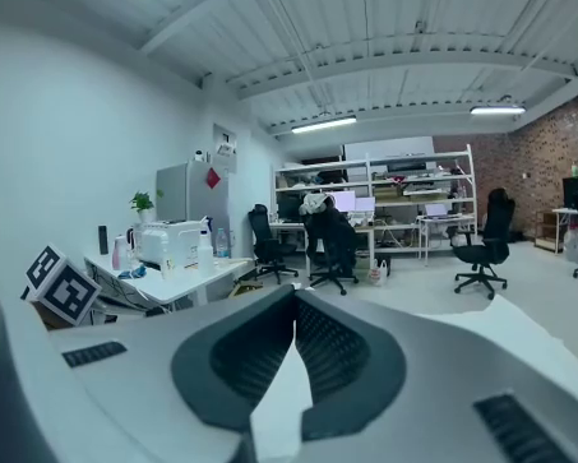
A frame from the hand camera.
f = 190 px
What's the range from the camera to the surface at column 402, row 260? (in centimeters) 296.7 centimeters
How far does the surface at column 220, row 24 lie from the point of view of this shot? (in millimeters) 1119 millimeters
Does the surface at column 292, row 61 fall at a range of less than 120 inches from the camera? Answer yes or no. yes
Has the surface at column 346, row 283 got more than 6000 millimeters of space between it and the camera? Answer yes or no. no
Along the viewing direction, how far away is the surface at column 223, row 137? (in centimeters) 217.6 centimeters
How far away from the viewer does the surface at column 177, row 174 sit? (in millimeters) 1454 millimeters
